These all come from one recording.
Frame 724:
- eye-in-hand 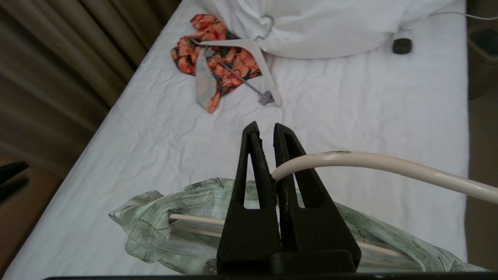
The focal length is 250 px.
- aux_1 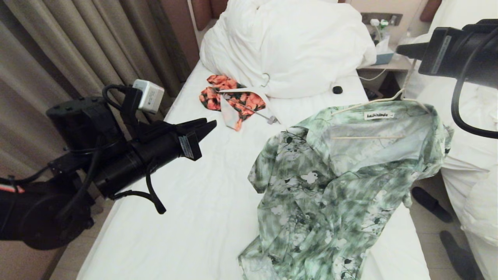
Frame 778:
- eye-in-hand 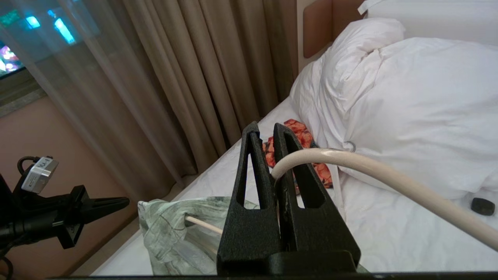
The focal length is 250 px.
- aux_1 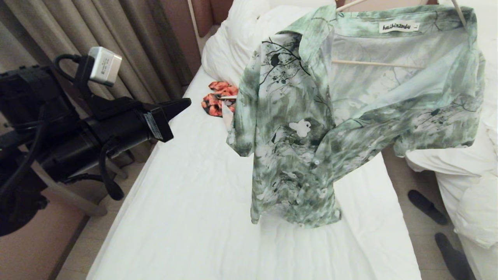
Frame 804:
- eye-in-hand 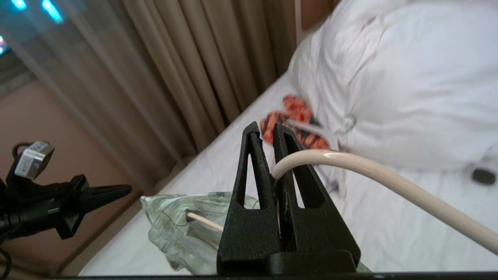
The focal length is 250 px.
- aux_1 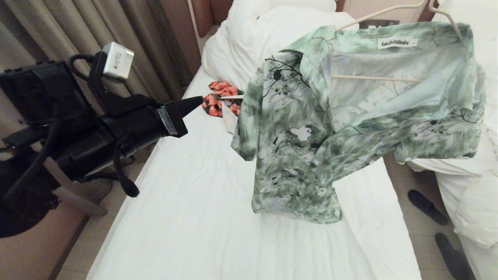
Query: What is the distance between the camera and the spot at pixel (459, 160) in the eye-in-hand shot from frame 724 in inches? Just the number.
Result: 25.0
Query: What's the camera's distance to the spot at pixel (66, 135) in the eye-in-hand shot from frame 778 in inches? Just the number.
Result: 54.6
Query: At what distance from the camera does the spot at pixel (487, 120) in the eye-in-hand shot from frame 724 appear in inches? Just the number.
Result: 46.7
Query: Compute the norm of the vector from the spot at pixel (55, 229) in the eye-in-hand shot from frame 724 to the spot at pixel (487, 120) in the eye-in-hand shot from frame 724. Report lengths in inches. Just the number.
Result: 73.1
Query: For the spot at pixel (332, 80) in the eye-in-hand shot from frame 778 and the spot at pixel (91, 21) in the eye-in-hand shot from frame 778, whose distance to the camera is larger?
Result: spot at pixel (91, 21) in the eye-in-hand shot from frame 778
